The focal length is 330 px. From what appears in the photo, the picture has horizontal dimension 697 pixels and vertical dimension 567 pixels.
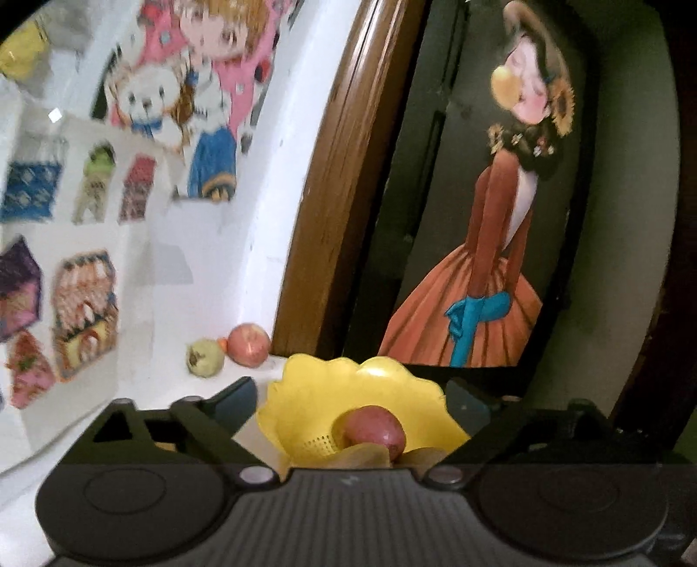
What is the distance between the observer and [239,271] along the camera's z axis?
490 millimetres

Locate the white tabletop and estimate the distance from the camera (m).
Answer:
[161,385], 0.344 m

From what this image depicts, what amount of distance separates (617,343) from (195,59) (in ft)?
4.318

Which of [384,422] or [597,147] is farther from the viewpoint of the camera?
[597,147]

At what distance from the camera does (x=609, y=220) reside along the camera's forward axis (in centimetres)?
102.1

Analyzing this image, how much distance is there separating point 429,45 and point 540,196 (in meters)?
0.549

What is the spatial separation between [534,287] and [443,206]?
0.472 meters

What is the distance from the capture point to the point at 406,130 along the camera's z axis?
2.088 ft

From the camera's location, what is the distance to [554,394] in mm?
1163

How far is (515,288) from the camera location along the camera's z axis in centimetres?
90.3

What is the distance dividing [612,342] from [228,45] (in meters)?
1.316

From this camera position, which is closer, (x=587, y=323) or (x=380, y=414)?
(x=380, y=414)

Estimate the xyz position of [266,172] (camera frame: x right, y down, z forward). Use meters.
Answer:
(-0.132, -0.204, 0.467)

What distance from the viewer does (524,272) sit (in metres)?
0.899

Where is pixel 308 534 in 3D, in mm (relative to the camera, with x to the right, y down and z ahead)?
(-7, 38, 43)

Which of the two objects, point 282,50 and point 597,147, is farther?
point 597,147

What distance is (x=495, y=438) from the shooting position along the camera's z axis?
7.2 cm

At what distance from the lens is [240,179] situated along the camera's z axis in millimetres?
404
